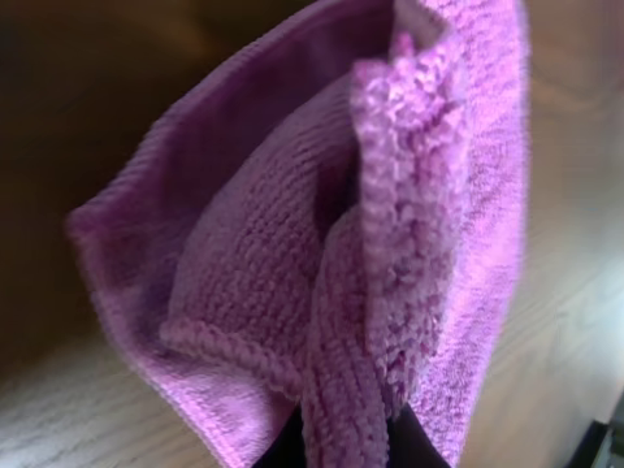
Estimate the camera's range to the point at (592, 295). 43.5 centimetres.
From where this photo was taken, how far away is the point at (375, 438)? 6.2 centimetres.
In this picture, how far from the camera is the point at (306, 170)? 9.0 centimetres.
Please determine whether the point at (181, 178) is closer to the camera than the point at (606, 104). Yes.
Give an estimate of the distance between the point at (181, 178) and the point at (306, 170). 3.5 centimetres.
